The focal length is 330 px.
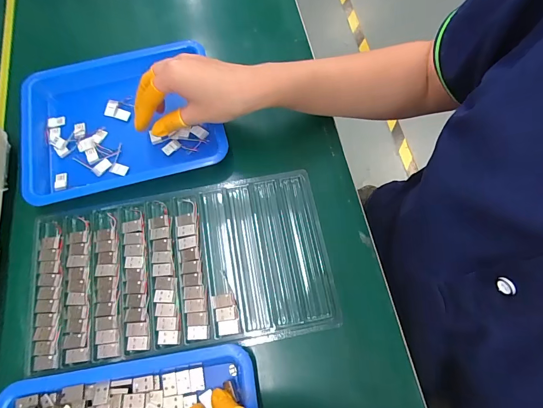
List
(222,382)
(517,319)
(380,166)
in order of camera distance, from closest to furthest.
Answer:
(517,319) < (222,382) < (380,166)

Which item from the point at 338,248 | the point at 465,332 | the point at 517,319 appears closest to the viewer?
the point at 517,319

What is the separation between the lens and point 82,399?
27.7cm

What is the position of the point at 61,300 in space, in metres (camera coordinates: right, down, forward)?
(-0.204, 0.094, 0.320)

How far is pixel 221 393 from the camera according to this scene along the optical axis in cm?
28.0

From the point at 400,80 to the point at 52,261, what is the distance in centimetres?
40.7

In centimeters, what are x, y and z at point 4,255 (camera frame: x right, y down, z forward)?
(-26.5, 5.1, 32.7)

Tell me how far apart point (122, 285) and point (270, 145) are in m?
0.226

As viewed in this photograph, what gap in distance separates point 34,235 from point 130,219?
0.099m

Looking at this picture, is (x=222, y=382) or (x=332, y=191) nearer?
(x=222, y=382)

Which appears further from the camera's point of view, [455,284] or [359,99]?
[359,99]

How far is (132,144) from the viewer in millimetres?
379

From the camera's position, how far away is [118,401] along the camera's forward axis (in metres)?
0.283

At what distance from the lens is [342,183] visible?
36.5cm

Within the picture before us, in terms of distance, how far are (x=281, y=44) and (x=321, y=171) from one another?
0.604 feet

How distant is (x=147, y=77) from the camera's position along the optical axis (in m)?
0.332

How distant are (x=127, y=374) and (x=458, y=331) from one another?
0.267 metres

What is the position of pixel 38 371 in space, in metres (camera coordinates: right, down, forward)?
(-0.210, 0.151, 0.297)

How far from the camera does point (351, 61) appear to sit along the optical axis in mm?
343

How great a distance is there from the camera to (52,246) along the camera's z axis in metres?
0.337

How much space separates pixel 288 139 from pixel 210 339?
23.9 cm

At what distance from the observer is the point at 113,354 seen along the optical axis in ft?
0.992

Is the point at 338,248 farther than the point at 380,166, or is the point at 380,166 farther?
the point at 380,166
